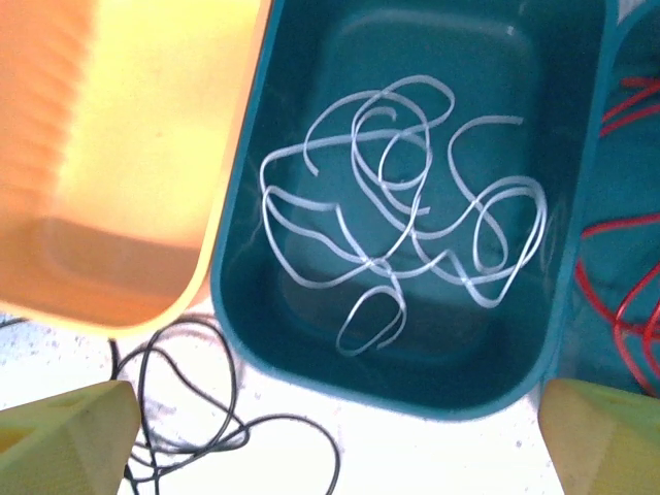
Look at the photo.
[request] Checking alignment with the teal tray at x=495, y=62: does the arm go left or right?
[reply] Right
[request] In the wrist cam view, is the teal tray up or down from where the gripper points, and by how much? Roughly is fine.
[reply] 68 mm up
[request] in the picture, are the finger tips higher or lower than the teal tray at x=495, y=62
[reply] Lower
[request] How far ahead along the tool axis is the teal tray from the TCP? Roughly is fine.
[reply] Roughly 209 mm
